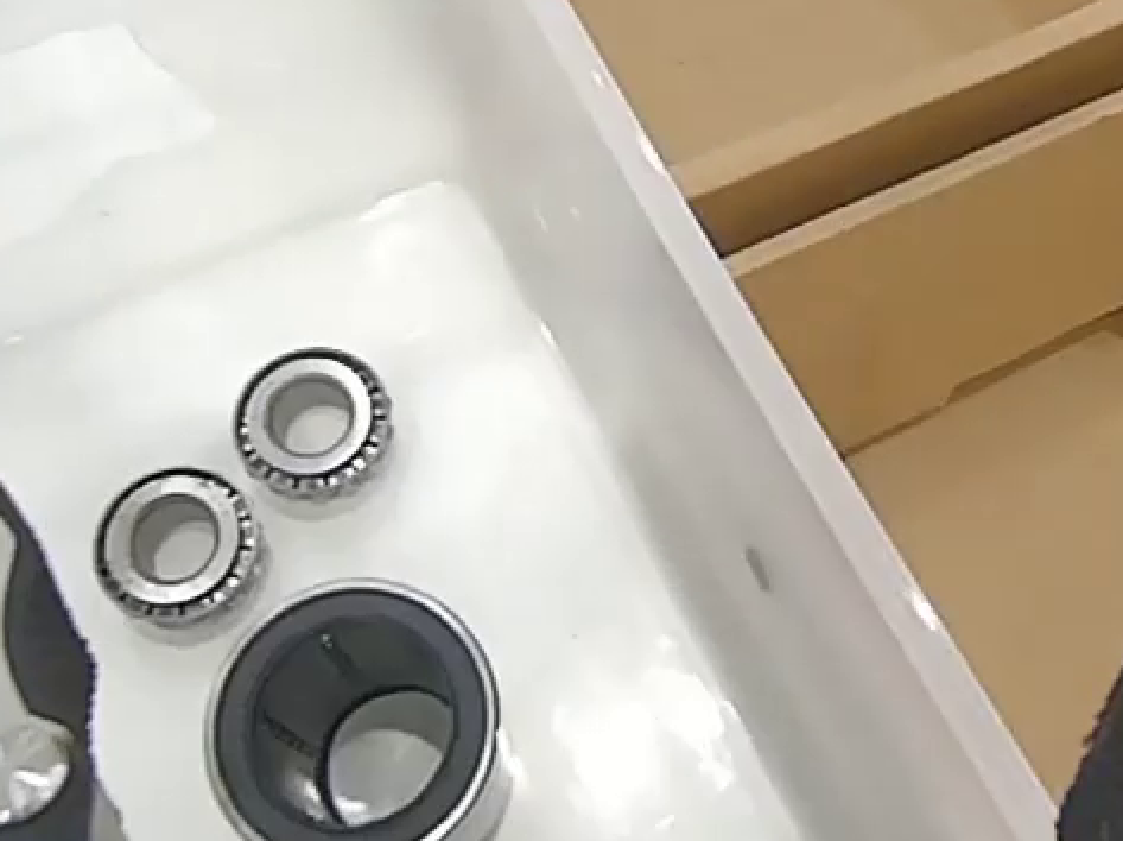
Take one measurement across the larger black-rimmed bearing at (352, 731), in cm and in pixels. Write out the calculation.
Real span ~ 5.0 cm
Opposite edges: (210, 731), (497, 731)
Span in the image = 497 - 210 = 287 px
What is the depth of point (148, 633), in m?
0.269
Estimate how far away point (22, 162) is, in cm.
25.3
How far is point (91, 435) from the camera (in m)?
0.288
